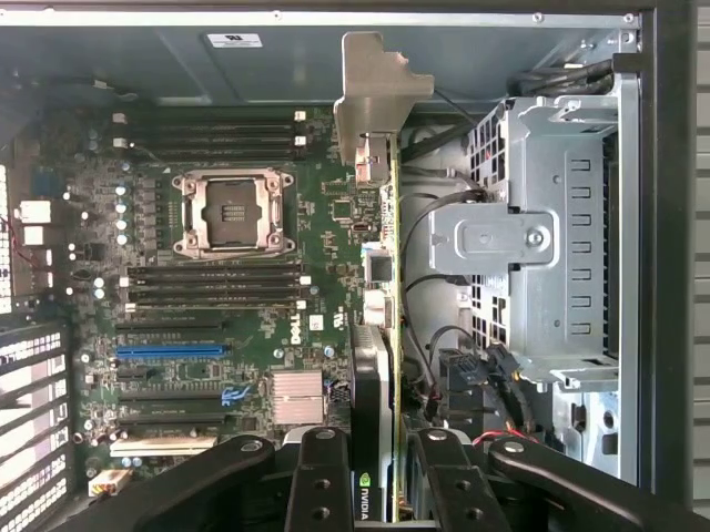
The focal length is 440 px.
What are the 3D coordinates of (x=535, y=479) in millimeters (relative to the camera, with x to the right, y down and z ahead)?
(38, 44, 91)

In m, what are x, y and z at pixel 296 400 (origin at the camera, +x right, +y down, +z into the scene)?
(-0.049, 0.111, 0.374)

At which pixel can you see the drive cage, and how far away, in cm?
(544, 244), 30.2 cm

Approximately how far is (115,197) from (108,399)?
0.570 feet

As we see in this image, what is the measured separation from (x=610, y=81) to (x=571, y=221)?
3.54 inches

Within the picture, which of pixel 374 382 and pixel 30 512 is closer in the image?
pixel 374 382

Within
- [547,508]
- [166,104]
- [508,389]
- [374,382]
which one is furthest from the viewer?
[166,104]

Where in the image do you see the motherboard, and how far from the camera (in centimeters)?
(222,278), 37.0 centimeters

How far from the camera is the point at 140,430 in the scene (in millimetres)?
373

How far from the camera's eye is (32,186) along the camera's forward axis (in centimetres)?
35.3

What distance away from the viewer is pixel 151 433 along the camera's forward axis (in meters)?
0.374

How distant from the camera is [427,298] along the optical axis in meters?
0.392

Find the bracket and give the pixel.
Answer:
(378, 83)

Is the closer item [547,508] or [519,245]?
[547,508]

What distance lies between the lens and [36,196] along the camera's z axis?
13.89 inches

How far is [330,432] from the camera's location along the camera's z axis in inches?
4.29

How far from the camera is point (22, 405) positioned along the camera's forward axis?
317mm

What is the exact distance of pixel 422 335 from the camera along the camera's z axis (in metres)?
0.393

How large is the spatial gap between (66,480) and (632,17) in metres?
0.517

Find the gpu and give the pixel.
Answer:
(389,278)

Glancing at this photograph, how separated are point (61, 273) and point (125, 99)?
6.03 inches
